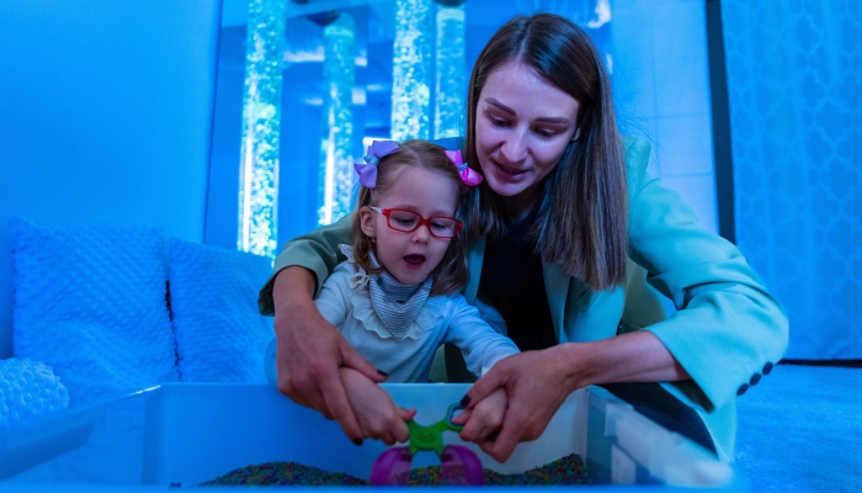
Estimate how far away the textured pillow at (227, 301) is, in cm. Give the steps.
Edges: (220, 247), (220, 381)
True span: about 33.5 cm
Apparent span = 381 - 247 = 134 px
Focal length: about 620 px
Distance from the camera = focal length * true span / apparent span = 620 * 33.5 / 134 = 155.0 cm
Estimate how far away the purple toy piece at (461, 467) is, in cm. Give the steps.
Edges: (439, 472), (483, 472)
True span: about 5.0 cm
Apparent span = 483 - 439 = 44 px
Distance from the camera = focal length * true span / apparent span = 620 * 5.0 / 44 = 70.5 cm
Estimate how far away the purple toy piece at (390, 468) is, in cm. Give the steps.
Edges: (372, 466), (411, 466)
True span: about 4.4 cm
Apparent span = 411 - 372 = 39 px
Distance from the camera = focal length * true span / apparent span = 620 * 4.4 / 39 = 69.9 cm
